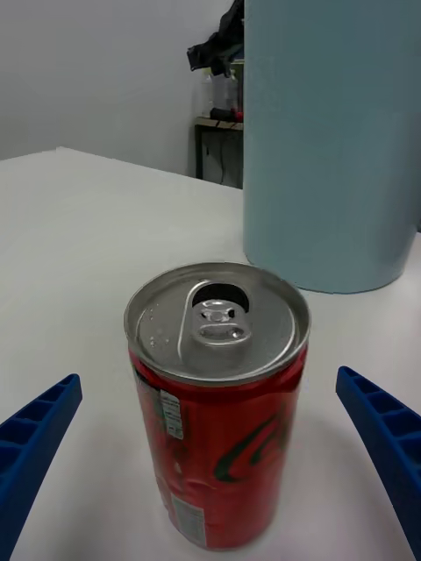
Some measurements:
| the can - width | 4.7 centimeters |
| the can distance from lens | 8.5 centimeters |
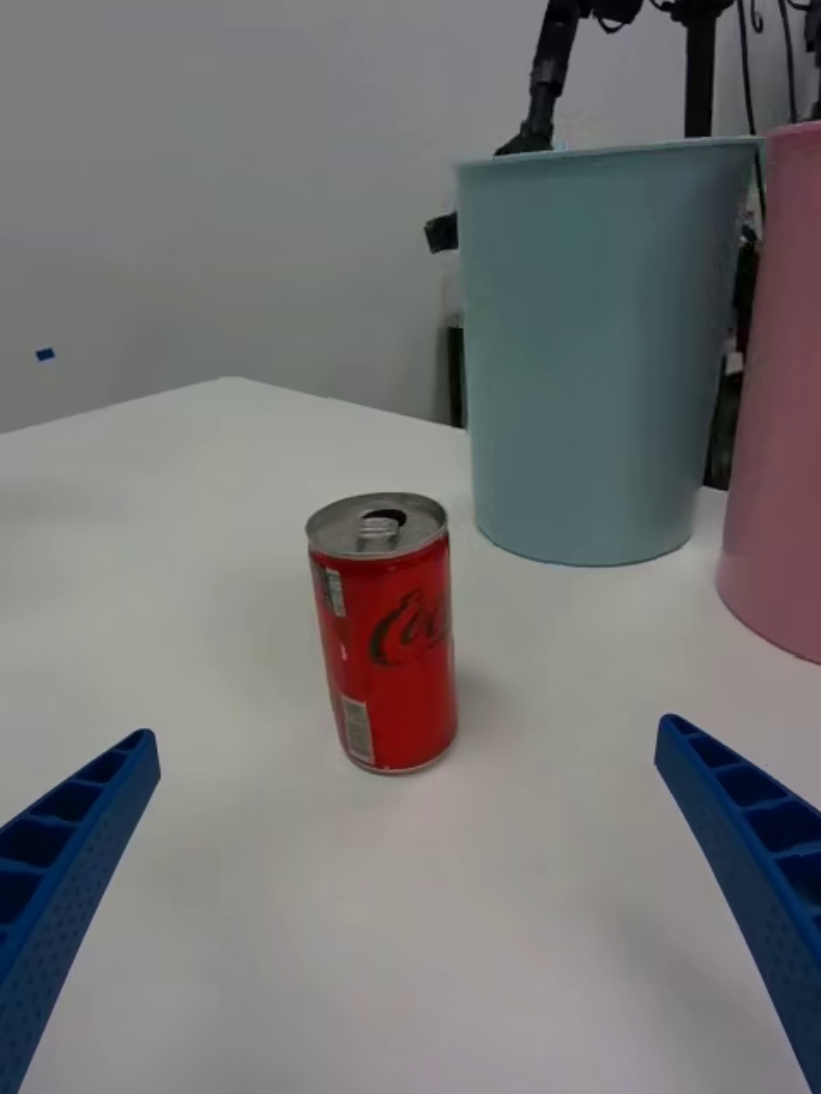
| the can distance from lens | 23.7 centimeters |
